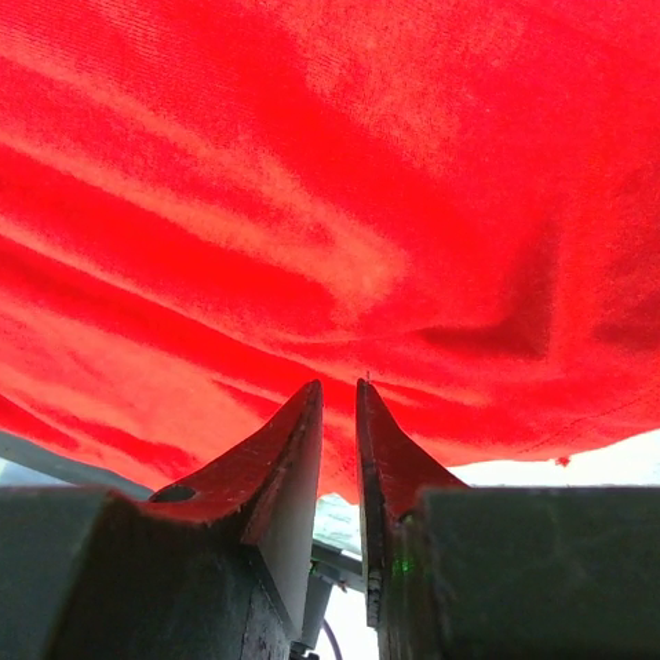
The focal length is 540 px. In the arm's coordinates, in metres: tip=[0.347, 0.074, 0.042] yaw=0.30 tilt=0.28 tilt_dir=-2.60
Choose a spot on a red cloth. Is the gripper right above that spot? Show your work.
Red cloth: at (506, 208)
Where the gripper would land: (358, 333)
Error right in the image: about 0.032 m
Error up in the image: about 0.051 m
Image right, in the arm's axes = (cos(yaw), sin(yaw)) = (cos(0.30), sin(0.30)) = (0.955, 0.296)
Image up, in the arm's axes = (-sin(yaw), cos(yaw)) = (-0.296, 0.955)
Move = error right * image right + error up * image up = 0.032 * (0.955, 0.296) + 0.051 * (-0.296, 0.955) = (0.015, 0.058) m
Goal = tip + move = (0.347, 0.074) + (0.015, 0.058) = (0.362, 0.132) m
Length of the move = sqrt(0.015^2 + 0.058^2) = 0.060 m
Lined up (within 0.02 m)? 0.060 >= 0.02, so no
